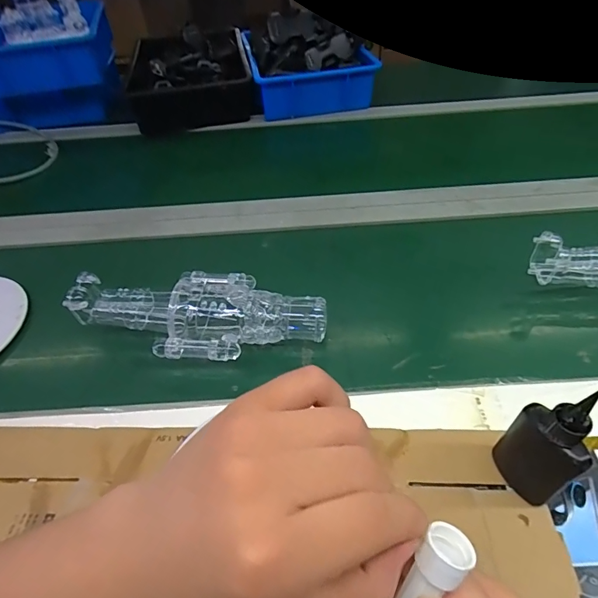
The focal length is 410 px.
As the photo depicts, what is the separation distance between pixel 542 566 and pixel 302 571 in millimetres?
298

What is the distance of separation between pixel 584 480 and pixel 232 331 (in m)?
0.375

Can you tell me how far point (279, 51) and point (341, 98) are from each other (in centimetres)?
16.2

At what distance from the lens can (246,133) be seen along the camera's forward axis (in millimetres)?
991

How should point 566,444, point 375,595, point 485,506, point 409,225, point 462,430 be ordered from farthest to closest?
point 409,225 → point 462,430 → point 485,506 → point 566,444 → point 375,595

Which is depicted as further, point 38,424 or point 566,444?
point 38,424

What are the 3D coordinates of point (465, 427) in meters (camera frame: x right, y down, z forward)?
(0.165, 0.128, 0.409)

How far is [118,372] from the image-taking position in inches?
21.16

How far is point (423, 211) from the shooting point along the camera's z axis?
657mm

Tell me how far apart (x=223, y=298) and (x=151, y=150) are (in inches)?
26.38

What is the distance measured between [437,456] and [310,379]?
26.5 cm

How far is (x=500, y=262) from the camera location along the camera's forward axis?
61.1 centimetres

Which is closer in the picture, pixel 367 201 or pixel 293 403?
pixel 293 403

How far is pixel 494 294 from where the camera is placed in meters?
0.608

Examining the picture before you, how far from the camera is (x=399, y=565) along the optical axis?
0.169 meters

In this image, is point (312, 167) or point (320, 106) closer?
point (320, 106)

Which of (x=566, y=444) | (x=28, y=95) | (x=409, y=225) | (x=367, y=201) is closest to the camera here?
(x=566, y=444)

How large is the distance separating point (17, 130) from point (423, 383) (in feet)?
3.547

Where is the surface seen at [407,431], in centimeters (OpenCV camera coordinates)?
(10.8, 13.1, 40.7)

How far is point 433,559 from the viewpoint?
0.556ft

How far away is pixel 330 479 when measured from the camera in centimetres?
15.3

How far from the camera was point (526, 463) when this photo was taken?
1.121 feet

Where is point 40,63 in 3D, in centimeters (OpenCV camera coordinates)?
(-52.7, -48.0, 83.9)
